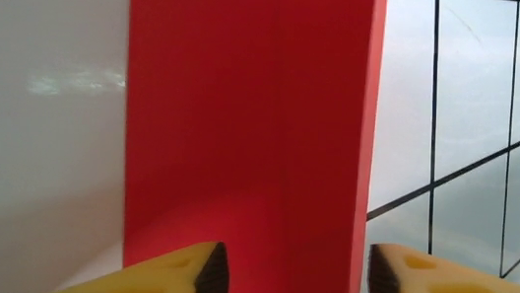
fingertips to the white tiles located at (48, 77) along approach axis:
14 millimeters
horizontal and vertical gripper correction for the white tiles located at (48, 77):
57 millimeters left, then 42 millimeters up
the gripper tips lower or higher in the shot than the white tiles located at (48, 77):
lower
